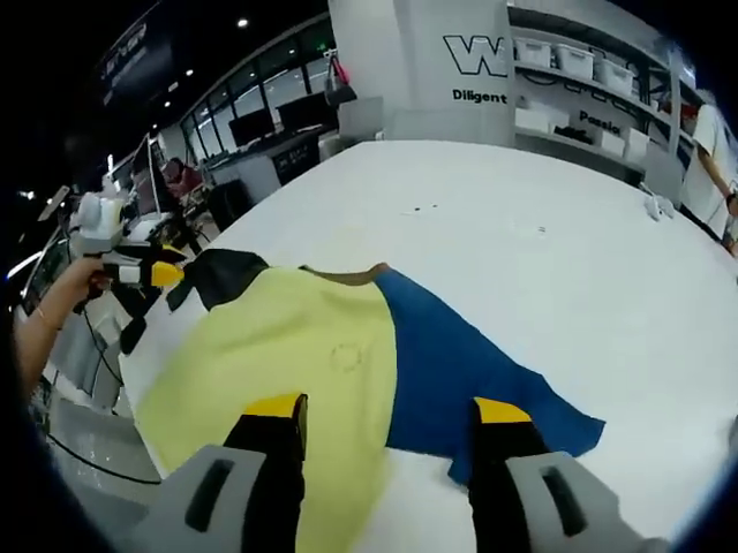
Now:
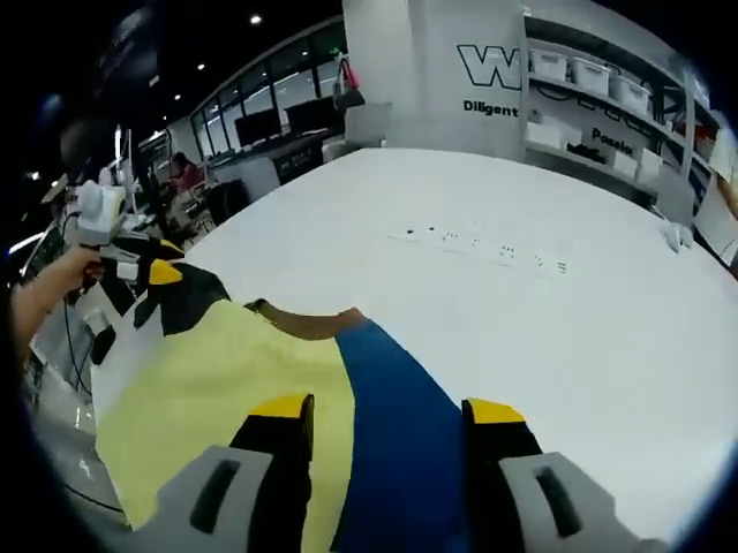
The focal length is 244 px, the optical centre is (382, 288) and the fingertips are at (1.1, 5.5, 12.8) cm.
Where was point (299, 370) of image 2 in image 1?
[346, 312]
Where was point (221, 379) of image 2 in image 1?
[270, 334]
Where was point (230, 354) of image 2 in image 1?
[278, 309]
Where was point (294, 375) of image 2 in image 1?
[342, 317]
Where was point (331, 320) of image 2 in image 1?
[366, 274]
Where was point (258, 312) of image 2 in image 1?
[306, 271]
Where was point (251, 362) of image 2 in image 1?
[301, 313]
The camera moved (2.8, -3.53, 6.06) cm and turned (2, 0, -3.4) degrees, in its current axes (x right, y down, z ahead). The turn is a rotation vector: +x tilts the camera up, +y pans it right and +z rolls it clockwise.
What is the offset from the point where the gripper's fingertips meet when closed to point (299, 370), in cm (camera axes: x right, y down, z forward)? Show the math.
Same point in image 1: (346, 312)
Lens distortion: too large to triangulate
Depth by eye ≈ 20.3 cm
Right of the camera ≈ -7.6 cm
Down from the camera ≈ 7.4 cm
Offset = (right, down, depth) - fingertips = (-7.6, 7.4, 20.3) - (1.1, 5.5, 12.8) = (-8.7, 1.9, 7.5) cm
If I closed now, would that point be between the fingertips? no
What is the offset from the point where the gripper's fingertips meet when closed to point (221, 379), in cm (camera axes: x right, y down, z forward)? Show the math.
Same point in image 1: (270, 334)
Lens distortion: too large to triangulate
Depth by eye ≈ 19.8 cm
Right of the camera ≈ -16.5 cm
Down from the camera ≈ 9.4 cm
Offset = (right, down, depth) - fingertips = (-16.5, 9.4, 19.8) - (1.1, 5.5, 12.8) = (-17.6, 3.9, 7.0) cm
If I closed now, would that point be between the fingertips? no
